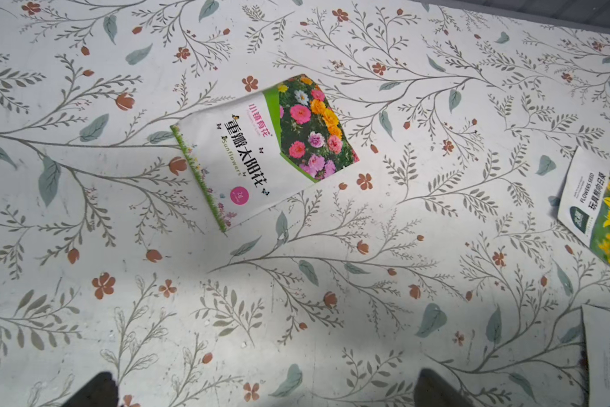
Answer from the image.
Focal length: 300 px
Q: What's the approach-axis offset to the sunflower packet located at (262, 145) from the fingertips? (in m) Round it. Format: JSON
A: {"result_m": 0.21}
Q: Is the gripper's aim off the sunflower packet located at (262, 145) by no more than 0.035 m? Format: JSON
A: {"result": true}
